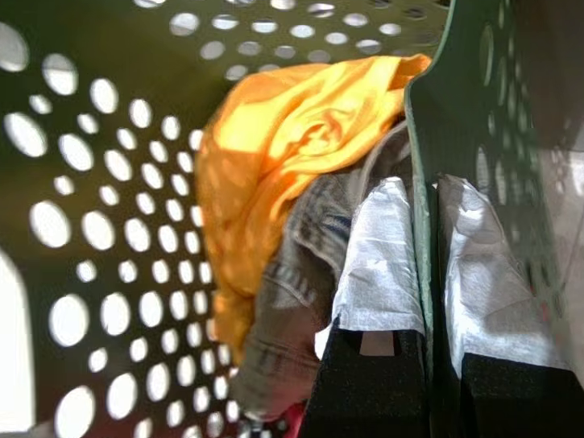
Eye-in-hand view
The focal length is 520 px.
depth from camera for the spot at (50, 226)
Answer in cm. about 20.3 cm
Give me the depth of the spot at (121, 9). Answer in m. about 0.223 m
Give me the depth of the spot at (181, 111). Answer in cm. about 27.4 cm
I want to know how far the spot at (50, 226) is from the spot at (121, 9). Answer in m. about 0.092 m
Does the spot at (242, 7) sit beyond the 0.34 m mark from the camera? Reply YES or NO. NO
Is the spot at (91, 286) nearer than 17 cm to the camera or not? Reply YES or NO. NO
